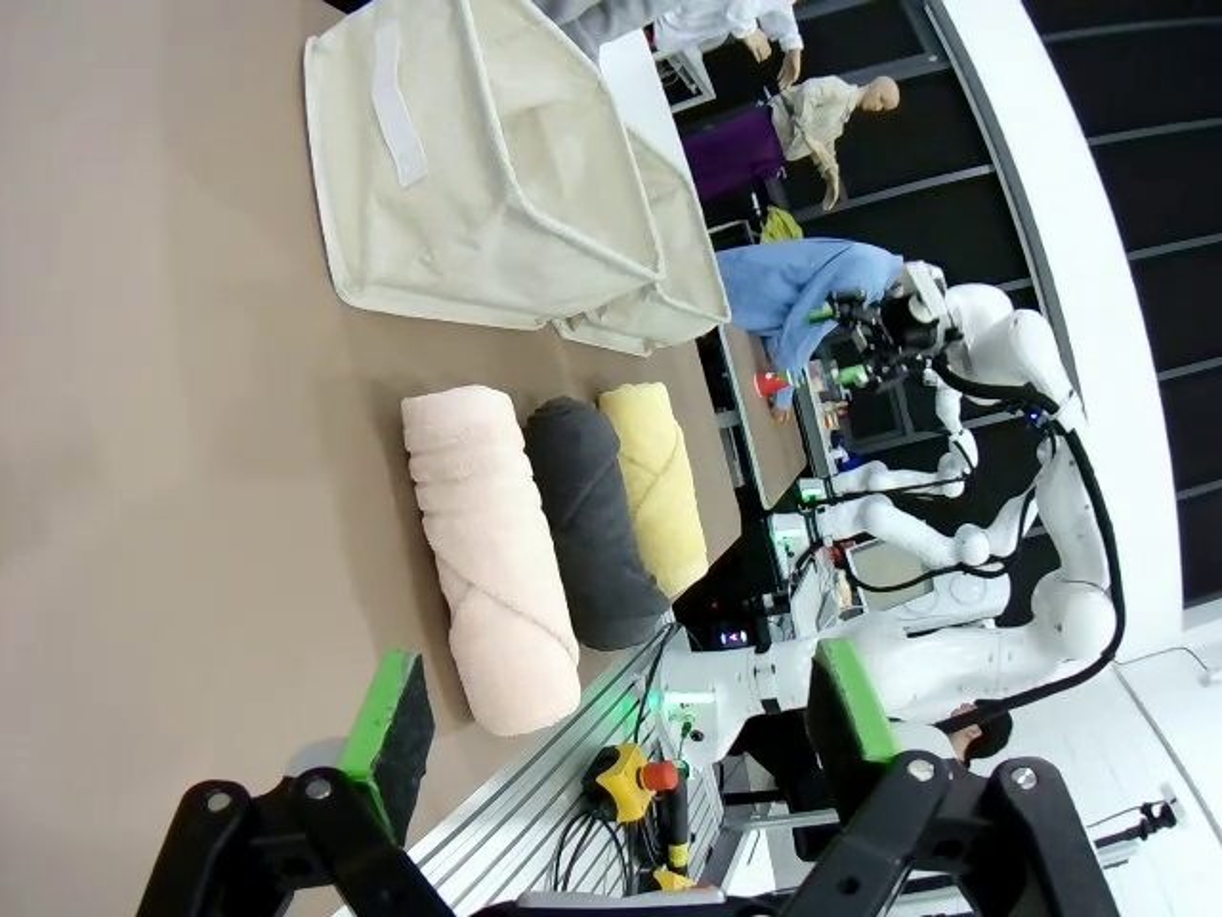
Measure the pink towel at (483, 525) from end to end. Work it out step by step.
Real size ≈ 21.2 cm
Opposite edges: (450, 390), (534, 729)
Size in the image = √((534 - 450)² + (729 - 390)²) = 349 px
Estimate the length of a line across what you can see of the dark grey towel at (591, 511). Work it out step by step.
Real size ≈ 20.6 cm
Opposite edges: (561, 397), (628, 644)
Size in the image = √((628 - 561)² + (644 - 397)²) = 256 px
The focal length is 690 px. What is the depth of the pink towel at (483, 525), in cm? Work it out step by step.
Depth = focal length × real size / size in the image = 690 × 21.2 / 349 = 41.9 cm
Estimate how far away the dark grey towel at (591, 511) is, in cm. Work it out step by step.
Depth = focal length × real size / size in the image = 690 × 20.6 / 256 = 55.5 cm
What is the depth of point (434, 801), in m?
0.374
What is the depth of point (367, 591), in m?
0.375
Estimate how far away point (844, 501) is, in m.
2.069
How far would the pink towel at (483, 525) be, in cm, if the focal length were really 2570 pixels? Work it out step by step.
Depth = focal length × real size / size in the image = 2570 × 21.2 / 349 = 156.1 cm
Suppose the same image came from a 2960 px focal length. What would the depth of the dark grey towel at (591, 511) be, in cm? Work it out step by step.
Depth = focal length × real size / size in the image = 2960 × 20.6 / 256 = 238.2 cm
